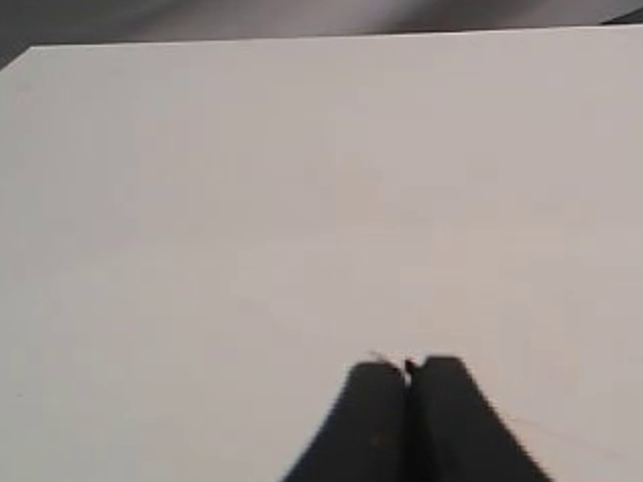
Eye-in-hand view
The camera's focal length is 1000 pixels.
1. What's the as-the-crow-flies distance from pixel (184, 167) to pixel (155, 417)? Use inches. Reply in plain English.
Pixel (184, 167) and pixel (155, 417) sit about 7.7 inches from each other.
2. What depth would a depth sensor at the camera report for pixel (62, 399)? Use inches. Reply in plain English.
The camera is separated from pixel (62, 399) by 16.2 inches.
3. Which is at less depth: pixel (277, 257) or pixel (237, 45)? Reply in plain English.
Checking pixel (277, 257) against pixel (237, 45), the one with less depth is pixel (277, 257).
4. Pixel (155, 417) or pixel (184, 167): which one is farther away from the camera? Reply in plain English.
Of pixel (155, 417) and pixel (184, 167), the camera is farther from pixel (184, 167).
